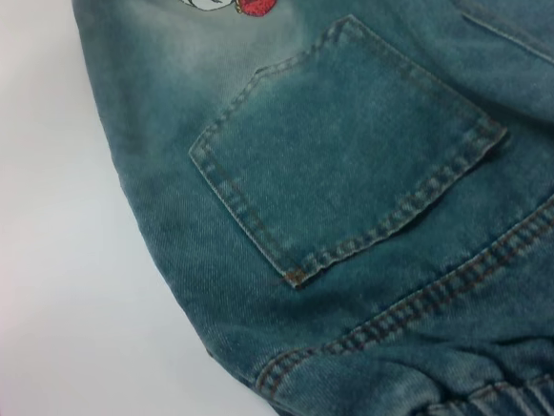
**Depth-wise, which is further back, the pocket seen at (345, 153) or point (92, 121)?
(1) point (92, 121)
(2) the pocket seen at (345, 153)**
(1)

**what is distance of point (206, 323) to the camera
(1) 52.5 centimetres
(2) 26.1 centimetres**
(2)

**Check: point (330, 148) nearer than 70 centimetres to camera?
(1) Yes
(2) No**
(1)

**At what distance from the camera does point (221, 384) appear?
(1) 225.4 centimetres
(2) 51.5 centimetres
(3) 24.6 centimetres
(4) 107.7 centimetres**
(3)

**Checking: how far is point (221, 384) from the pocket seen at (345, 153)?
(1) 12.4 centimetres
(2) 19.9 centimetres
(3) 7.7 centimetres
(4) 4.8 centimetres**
(1)

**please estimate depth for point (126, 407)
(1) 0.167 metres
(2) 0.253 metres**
(2)

